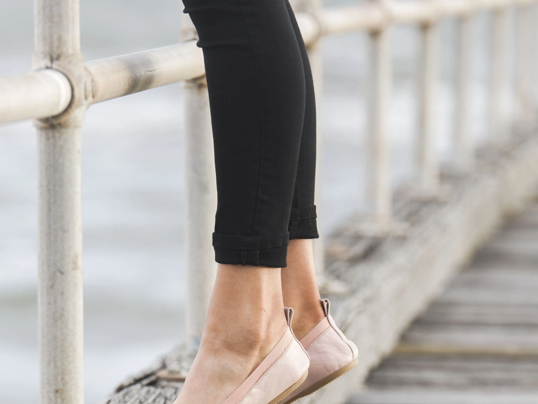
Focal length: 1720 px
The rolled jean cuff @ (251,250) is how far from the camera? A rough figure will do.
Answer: The camera is separated from the rolled jean cuff @ (251,250) by 7 feet.
